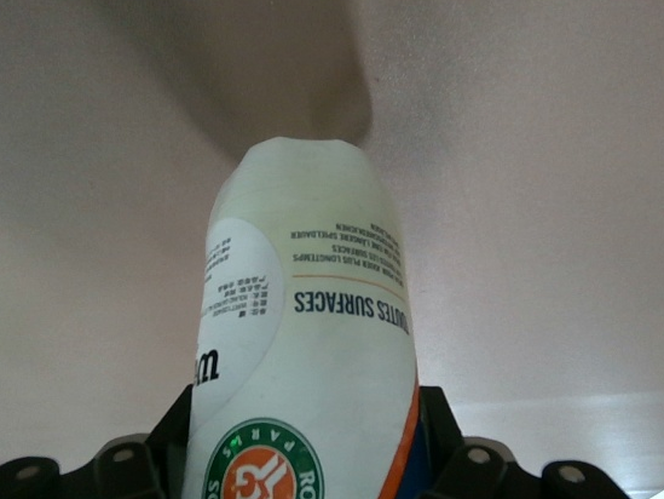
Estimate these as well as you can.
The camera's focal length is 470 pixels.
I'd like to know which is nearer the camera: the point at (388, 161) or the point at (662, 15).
The point at (662, 15)
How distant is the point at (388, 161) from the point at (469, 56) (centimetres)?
About 6.0 centimetres
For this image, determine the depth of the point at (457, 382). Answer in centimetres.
About 42.7 centimetres
